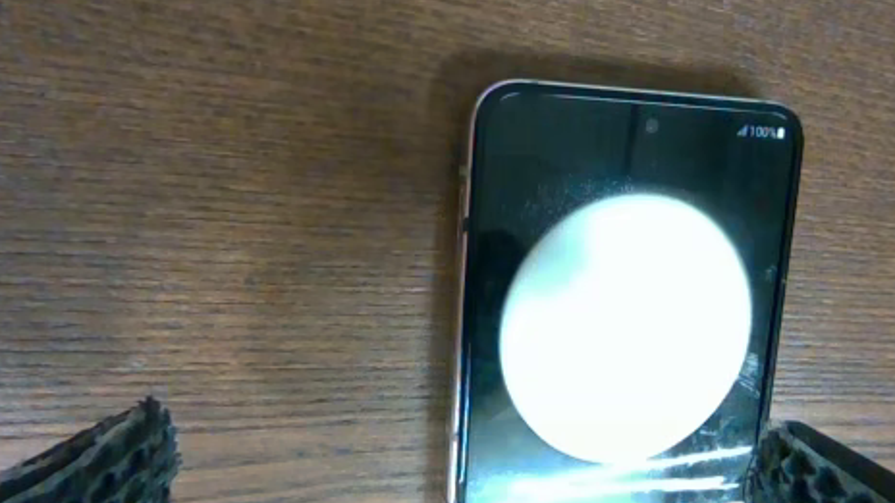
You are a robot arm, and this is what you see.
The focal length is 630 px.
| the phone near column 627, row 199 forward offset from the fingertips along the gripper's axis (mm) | 43 |
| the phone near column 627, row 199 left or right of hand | right |
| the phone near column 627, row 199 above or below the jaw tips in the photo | above |
